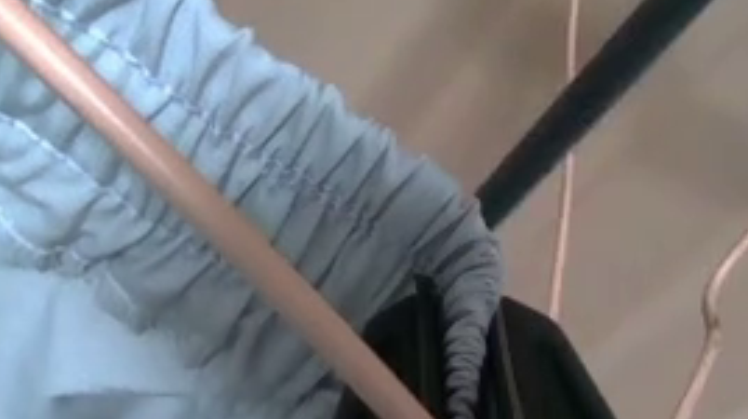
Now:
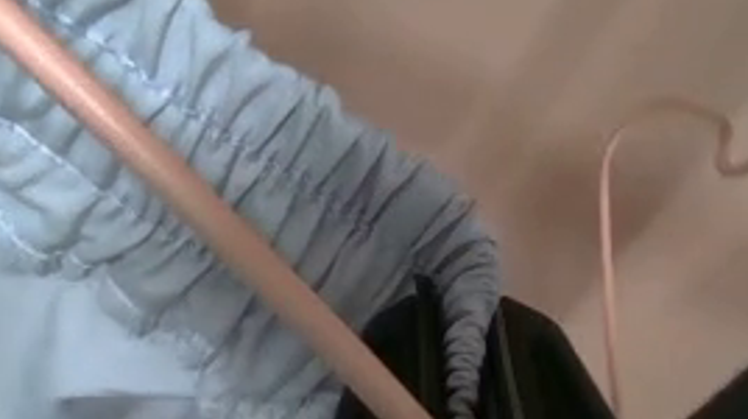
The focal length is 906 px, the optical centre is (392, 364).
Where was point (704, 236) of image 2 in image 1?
[657, 77]
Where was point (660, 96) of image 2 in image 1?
out of view
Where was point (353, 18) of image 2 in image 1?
out of view
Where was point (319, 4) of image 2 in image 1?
out of view
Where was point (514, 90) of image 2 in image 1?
out of view
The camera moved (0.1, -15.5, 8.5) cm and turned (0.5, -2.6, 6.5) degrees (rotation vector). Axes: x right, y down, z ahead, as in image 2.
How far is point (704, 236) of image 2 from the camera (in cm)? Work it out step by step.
In image 1: (657, 77)
Lens distortion: small
Corrected for the turn = (657, 77) rotated by (-0.5, 2.6, -6.5) degrees = (667, 51)
Parallax in y = 51 - 236 = -185 px
Pixels from centre = 51 - 364 = -313 px
Depth = (focal length · move down - pixels from centre · move ahead) / parallax = (906 · (-15.5) - (-313) · 8.5) / (-185) = (-14043 - (-2660.5)) / (-185) = -11382.5 / (-185) = 61.5 cm
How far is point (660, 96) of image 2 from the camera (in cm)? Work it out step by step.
In image 1: out of view, so can't triangulate
Depth ≈ 52.8 cm
